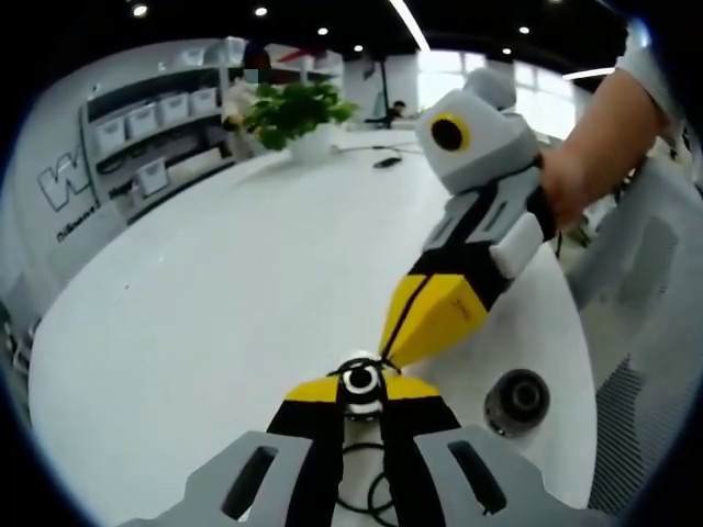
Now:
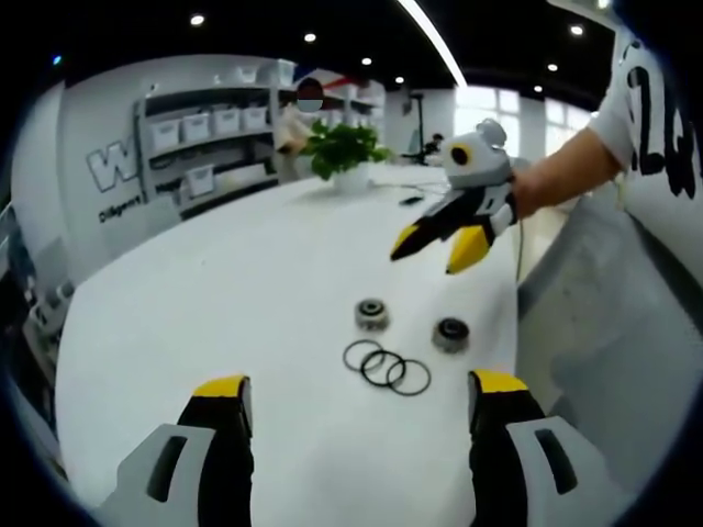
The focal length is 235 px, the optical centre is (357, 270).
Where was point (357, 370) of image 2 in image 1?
[361, 508]
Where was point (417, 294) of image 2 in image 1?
hidden
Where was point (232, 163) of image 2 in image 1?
[185, 152]
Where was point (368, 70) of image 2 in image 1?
[324, 41]
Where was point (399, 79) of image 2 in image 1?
[358, 47]
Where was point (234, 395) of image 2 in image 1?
on the gripper
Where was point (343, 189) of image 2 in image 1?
[301, 158]
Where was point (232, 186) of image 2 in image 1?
[186, 176]
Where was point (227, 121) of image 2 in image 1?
[175, 108]
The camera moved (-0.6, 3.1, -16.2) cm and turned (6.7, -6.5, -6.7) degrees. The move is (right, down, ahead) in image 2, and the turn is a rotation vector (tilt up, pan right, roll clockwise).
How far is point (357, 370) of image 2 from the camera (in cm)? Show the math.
Same point in image 1: (361, 508)
Lens distortion: too large to triangulate
Depth by eye ≈ 22.1 cm
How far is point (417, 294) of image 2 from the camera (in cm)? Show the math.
Same point in image 1: hidden, so can't triangulate
Depth by eye ≈ 32.2 cm
